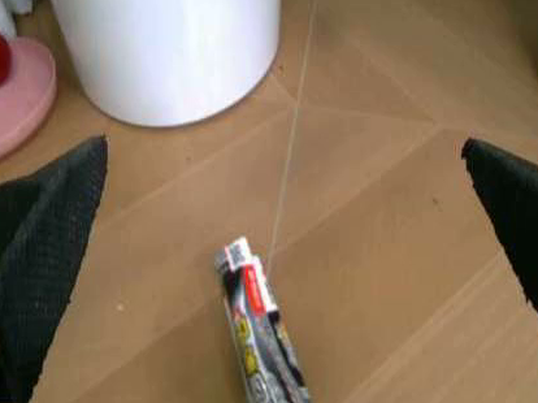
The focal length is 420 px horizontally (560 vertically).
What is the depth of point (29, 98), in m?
0.641
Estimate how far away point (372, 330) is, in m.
0.430
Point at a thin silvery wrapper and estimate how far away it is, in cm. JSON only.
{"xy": [276, 389], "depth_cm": 36.8}
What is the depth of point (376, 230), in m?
0.492
